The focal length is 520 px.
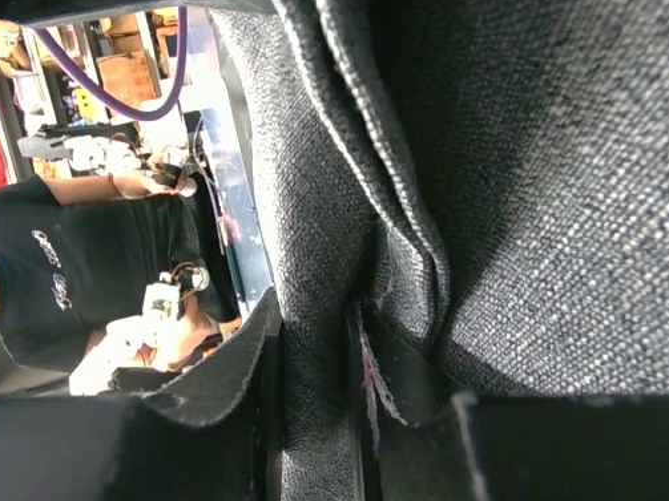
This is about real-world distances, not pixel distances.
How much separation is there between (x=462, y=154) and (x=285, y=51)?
0.140ft

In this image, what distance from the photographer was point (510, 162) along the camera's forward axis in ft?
0.244

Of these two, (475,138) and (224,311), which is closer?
(475,138)

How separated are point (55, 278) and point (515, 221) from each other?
3.391 feet

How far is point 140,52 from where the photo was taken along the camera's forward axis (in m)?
3.471

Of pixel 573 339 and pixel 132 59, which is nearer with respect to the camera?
pixel 573 339

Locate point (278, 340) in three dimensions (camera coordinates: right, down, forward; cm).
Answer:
(-1.2, 2.0, 11.6)

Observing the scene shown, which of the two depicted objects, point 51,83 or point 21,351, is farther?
point 51,83

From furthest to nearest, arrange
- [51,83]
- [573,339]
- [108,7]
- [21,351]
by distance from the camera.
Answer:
[51,83] > [21,351] > [108,7] > [573,339]

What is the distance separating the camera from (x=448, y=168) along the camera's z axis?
9.1 cm

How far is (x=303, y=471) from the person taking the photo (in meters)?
0.130

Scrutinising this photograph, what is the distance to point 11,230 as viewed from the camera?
92.6 centimetres

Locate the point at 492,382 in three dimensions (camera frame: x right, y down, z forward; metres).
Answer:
(0.027, 0.022, 0.089)

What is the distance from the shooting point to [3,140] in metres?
3.151

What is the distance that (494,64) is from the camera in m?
0.073

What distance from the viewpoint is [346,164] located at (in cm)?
10.7

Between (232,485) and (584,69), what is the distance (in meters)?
0.066

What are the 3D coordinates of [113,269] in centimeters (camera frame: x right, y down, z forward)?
(-42.7, 3.6, 99.8)

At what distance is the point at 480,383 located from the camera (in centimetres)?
9.3

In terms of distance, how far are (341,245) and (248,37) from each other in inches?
1.94

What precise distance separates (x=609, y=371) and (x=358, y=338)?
0.200 feet

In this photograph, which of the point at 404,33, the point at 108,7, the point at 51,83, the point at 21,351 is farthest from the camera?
the point at 51,83

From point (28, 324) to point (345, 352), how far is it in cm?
99.3
